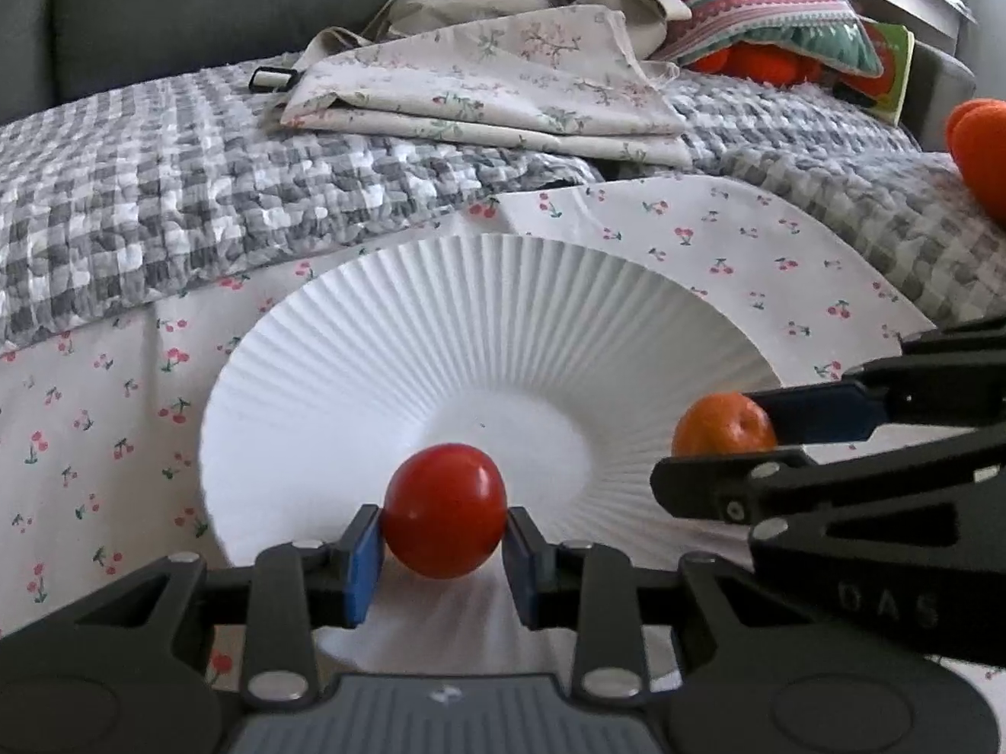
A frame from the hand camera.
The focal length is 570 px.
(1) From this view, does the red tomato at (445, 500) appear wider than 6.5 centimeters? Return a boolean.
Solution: False
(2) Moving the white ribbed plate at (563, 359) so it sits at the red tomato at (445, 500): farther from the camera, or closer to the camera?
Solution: Closer.
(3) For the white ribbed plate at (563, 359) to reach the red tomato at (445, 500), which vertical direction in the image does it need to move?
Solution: Down.
